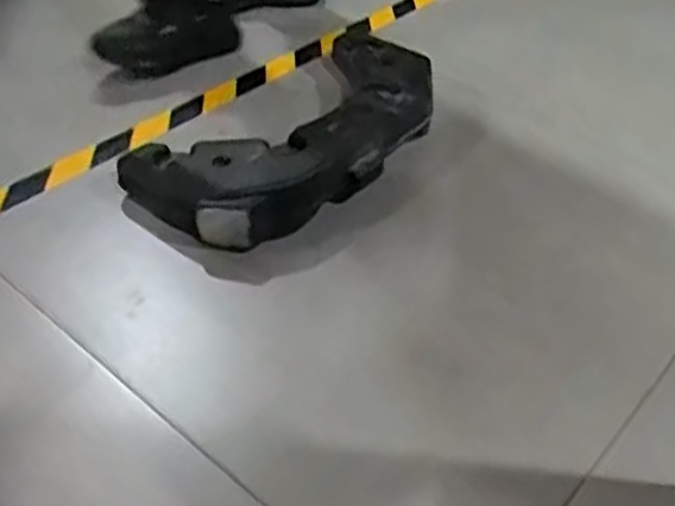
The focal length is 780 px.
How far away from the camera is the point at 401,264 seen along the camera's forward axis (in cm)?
100.9

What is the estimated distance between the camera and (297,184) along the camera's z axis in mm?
991

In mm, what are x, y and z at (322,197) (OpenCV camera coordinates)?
(-19, -72, 1016)

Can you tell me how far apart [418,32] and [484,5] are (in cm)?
20.0

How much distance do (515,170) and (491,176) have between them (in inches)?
1.79

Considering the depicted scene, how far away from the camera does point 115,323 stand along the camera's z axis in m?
0.897

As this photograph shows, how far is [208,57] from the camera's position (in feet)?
4.400

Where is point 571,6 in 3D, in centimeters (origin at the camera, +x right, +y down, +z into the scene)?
(50.2, -53.0, 167.7)

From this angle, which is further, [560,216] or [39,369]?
[560,216]

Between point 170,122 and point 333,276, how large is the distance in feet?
1.284

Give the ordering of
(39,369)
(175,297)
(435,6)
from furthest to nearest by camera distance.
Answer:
(435,6)
(175,297)
(39,369)

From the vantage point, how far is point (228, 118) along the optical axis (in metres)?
1.229

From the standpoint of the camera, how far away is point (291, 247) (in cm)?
99.5

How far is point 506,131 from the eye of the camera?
3.985 feet

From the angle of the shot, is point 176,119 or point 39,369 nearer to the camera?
point 39,369

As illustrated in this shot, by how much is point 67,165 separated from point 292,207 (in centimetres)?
34.8

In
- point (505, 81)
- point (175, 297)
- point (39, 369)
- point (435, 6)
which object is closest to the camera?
point (39, 369)

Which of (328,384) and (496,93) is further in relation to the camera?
(496,93)

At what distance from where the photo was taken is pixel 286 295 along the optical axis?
981 mm

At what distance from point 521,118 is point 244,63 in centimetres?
50.7

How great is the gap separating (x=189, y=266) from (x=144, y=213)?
3.70 inches

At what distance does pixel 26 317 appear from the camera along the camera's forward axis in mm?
859

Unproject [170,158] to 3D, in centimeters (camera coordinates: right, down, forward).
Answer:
(-22.3, -12.6, 104.0)
